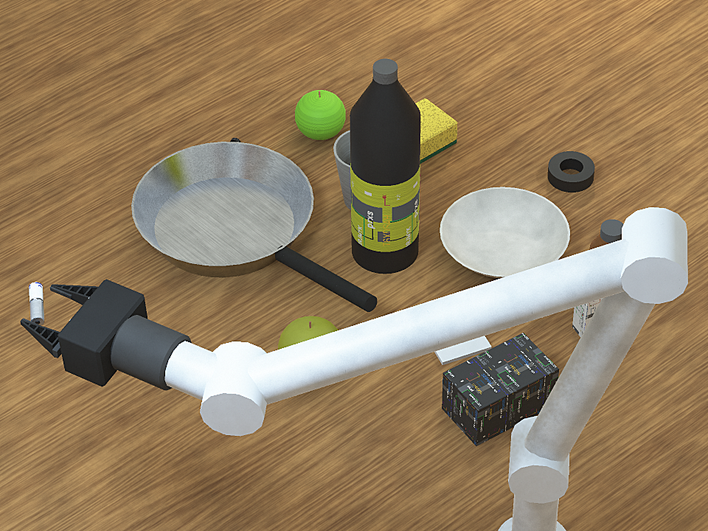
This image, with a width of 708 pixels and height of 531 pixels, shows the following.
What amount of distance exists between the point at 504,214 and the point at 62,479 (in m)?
0.703

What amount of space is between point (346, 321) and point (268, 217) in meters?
0.216

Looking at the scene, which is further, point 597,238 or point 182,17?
point 182,17

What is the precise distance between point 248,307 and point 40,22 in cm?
67.6

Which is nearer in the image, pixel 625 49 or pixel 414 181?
pixel 414 181

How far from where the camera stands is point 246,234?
279.4cm

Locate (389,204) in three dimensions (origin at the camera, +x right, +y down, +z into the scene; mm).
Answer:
(44, -77, 2658)

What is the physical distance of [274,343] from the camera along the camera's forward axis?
104.64 inches

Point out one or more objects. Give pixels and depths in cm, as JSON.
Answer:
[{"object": "box", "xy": [498, 389], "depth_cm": 251.0}]

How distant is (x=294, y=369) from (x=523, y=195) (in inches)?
31.64

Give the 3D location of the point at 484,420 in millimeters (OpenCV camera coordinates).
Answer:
(155, 184, 2507)

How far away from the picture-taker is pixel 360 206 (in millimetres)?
2678

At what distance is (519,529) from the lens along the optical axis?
2.349 m

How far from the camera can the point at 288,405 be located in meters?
2.584

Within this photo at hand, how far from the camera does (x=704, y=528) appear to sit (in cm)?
244.3

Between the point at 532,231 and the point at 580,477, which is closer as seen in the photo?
the point at 580,477

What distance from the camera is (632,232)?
2050mm

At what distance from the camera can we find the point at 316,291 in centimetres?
272.2
